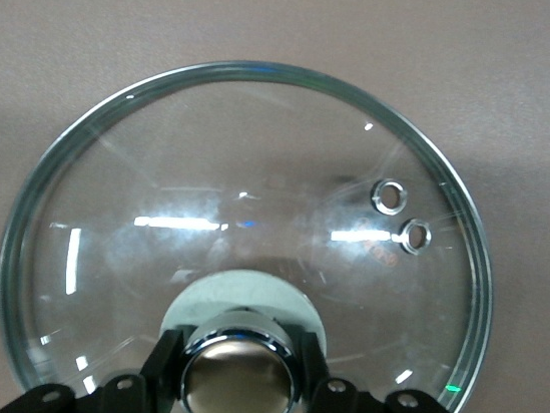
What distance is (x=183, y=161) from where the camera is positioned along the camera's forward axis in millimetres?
185

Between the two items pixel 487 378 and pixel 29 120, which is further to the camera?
pixel 487 378

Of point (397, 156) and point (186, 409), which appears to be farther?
point (397, 156)

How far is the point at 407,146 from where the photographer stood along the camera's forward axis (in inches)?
7.34

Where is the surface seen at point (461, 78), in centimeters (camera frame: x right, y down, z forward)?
(8.6, -5.9, 18.2)

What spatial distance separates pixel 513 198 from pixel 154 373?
0.180m

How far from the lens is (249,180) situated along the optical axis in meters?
0.186

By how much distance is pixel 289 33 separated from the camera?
179 mm

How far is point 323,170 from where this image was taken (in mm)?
187

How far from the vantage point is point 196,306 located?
0.154m

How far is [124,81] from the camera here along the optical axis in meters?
0.182

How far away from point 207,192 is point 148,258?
0.146 feet

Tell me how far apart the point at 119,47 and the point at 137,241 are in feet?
0.299

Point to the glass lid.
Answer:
[241,215]

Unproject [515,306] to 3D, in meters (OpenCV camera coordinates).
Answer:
(0.125, 0.052, 0.201)

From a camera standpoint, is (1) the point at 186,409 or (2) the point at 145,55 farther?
(2) the point at 145,55

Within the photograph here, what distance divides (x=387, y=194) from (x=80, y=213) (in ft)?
0.489

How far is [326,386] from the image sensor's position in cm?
11.5
